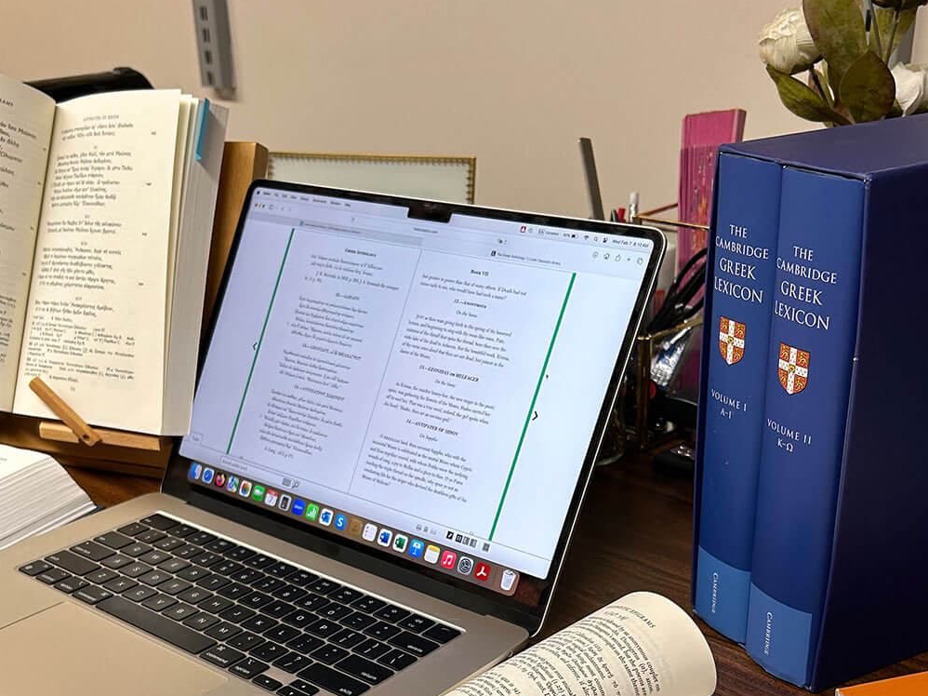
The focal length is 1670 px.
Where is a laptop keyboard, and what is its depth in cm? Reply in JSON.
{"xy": [245, 611], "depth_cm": 91.2}
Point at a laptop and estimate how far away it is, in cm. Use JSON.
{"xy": [306, 508], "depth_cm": 98.4}
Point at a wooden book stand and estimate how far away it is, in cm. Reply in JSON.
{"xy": [68, 421], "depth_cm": 111.8}
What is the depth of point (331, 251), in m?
1.005
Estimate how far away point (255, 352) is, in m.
1.034
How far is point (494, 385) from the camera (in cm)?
90.9
